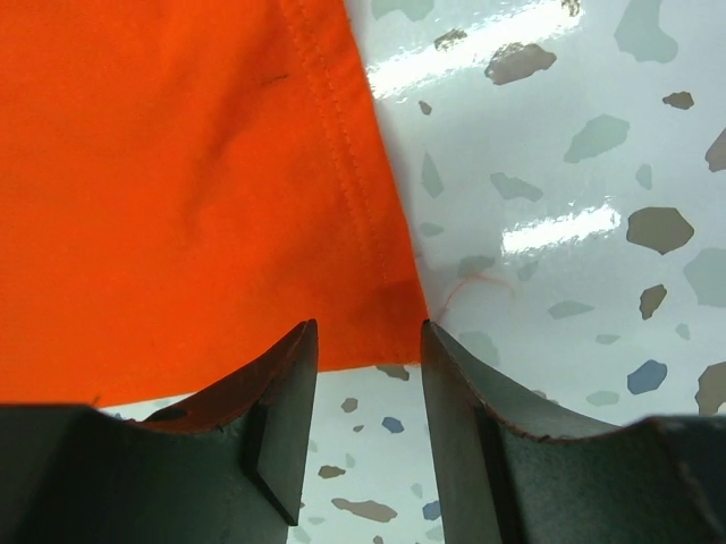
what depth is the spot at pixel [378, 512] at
8.4 in

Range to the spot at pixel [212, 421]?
2.7 in

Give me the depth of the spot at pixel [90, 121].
6.6 in

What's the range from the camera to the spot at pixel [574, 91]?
5.6 in

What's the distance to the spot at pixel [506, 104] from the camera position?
5.7 in

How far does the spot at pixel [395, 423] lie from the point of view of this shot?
7.6 in

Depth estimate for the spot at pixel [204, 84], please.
6.0 in

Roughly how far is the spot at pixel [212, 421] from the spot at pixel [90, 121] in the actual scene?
6.0 in

